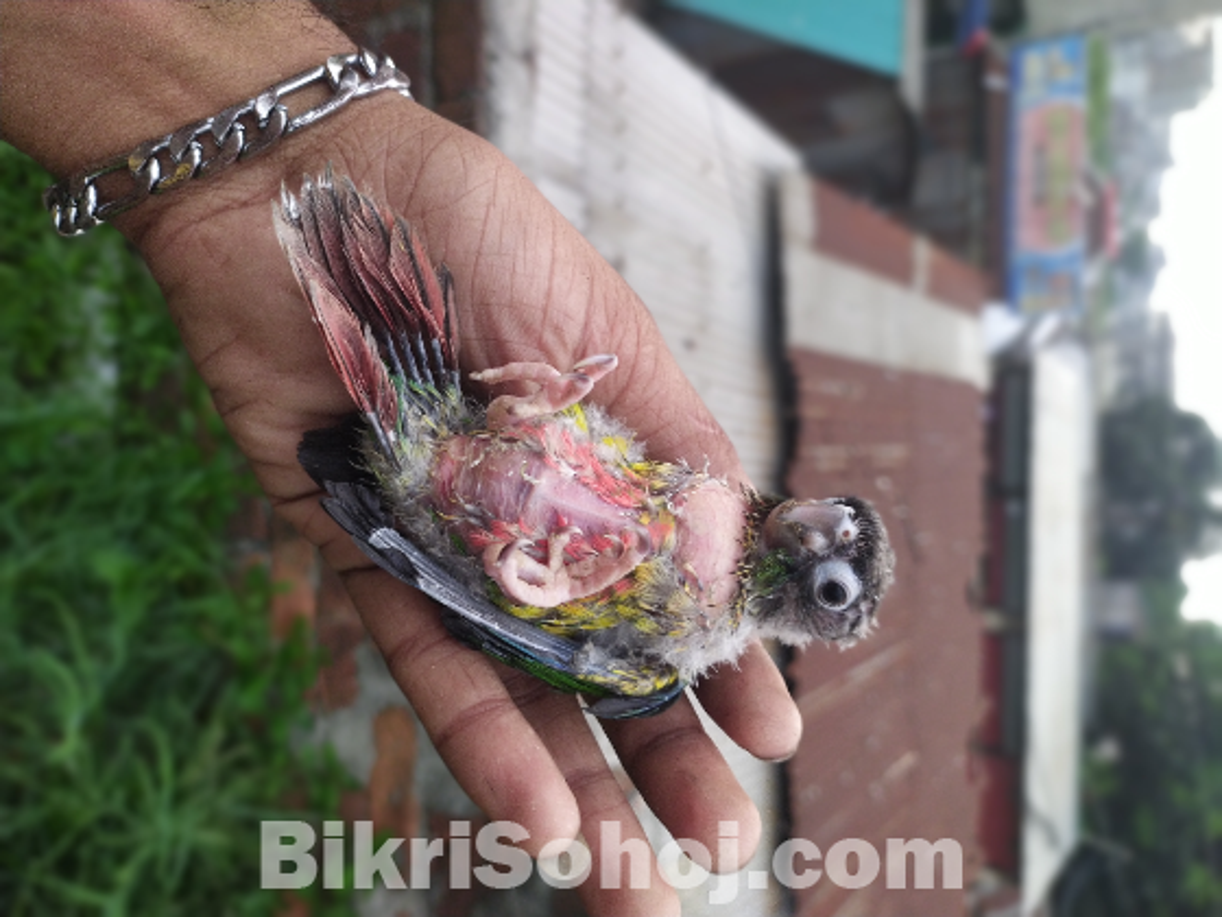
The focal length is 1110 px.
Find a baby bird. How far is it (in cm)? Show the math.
Pixel: (548, 494)
Edges: (273, 215), (845, 642)
Apparent size = sqrt((845 - 273)**2 + (642 - 215)**2) = 714 px
True size ~ 14.5 cm
Distance = focal length * true size / apparent size = 1110 * 14.5 / 714 = 22.5 cm
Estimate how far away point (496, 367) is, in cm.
24.6
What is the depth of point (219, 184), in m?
0.252
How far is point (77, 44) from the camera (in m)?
0.246
